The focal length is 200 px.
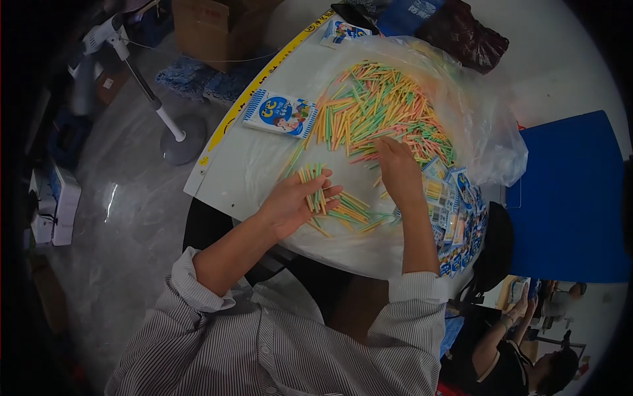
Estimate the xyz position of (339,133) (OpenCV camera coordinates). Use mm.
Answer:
(15, -127, 337)

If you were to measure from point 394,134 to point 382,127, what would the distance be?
34 mm

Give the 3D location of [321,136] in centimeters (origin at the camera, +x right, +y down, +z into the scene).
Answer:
(-1.6, -11.9, 33.0)

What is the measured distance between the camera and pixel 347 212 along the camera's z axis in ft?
1.09

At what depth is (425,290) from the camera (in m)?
0.26

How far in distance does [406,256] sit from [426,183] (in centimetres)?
15.5

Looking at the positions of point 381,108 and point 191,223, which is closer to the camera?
point 381,108

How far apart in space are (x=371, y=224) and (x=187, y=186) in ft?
1.02

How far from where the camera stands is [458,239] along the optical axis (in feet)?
1.23

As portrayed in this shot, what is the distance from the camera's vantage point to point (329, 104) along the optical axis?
0.34 meters

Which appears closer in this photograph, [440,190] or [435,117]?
[440,190]

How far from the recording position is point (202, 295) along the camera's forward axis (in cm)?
20.4

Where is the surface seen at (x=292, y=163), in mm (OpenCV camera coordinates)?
(-60, -67, 309)

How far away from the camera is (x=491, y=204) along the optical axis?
0.51 meters

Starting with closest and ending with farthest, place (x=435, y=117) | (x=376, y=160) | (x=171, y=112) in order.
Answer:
(x=376, y=160) < (x=435, y=117) < (x=171, y=112)

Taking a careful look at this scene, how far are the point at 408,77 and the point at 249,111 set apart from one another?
0.38 metres

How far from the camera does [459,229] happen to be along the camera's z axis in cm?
37.3

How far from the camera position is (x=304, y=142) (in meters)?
0.32

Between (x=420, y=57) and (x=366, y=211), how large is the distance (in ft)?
1.05

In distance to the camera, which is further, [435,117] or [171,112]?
[171,112]

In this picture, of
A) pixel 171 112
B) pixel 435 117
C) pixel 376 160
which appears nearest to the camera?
pixel 376 160

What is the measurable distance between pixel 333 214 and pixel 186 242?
38.7 centimetres

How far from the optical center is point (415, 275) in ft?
0.88
